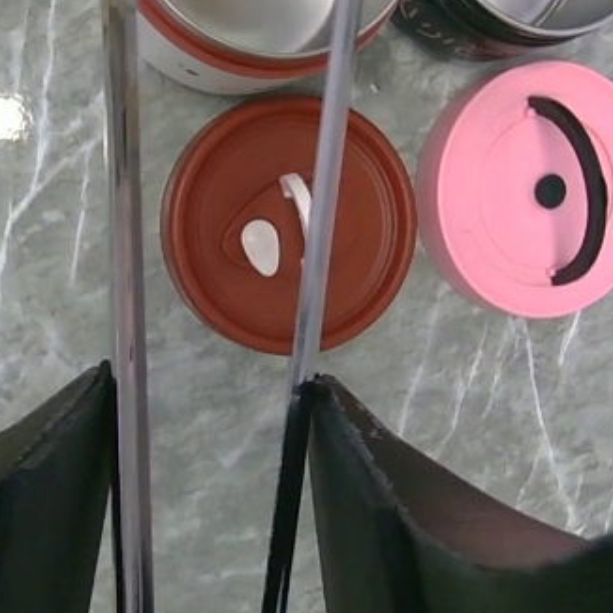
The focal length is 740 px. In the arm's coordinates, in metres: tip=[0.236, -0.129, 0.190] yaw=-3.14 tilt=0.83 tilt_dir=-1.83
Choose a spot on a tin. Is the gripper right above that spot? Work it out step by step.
Tin: at (209, 47)
Where the gripper would land: (118, 302)
Gap right in the image ≈ 0.023 m
Gap up in the image ≈ 0.093 m
Image right, in the arm's axes = (cos(yaw), sin(yaw)) = (cos(-3.14), sin(-3.14)) = (-1.000, -0.002)
Image up, in the arm's axes = (-sin(yaw), cos(yaw)) = (0.002, -1.000)
Move = gap right * image right + gap up * image up = 0.023 * (-1.000, -0.002) + 0.093 * (0.002, -1.000) = (-0.023, -0.093) m
Goal = tip + move = (0.236, -0.129) + (-0.023, -0.093) = (0.213, -0.222) m
Distance to move = sqrt((-0.023)^2 + (-0.093)^2) = 0.096 m
Lined up (within 0.02 m)? 0.096 >= 0.02, so no
